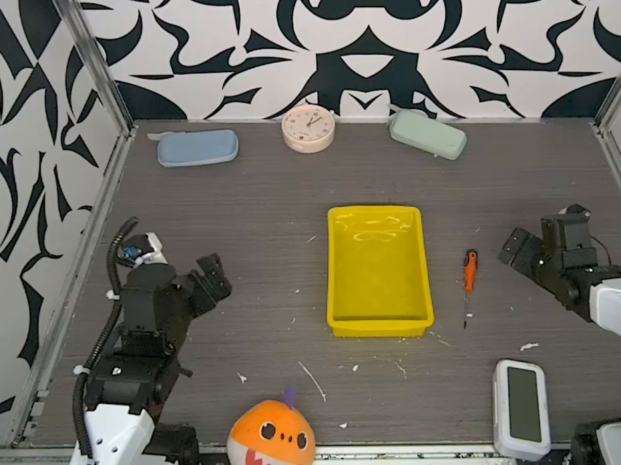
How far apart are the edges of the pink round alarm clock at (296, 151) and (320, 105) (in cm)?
13.6
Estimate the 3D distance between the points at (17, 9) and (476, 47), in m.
0.903
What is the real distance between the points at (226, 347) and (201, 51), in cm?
64.2
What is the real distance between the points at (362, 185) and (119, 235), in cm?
64.1
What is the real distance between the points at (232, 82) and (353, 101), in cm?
29.1
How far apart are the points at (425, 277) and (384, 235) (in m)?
0.167
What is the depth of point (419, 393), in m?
0.842
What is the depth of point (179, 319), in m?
0.660
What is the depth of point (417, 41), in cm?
111.6
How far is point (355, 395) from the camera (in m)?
0.837
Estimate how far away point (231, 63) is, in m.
1.157
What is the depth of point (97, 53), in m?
1.112
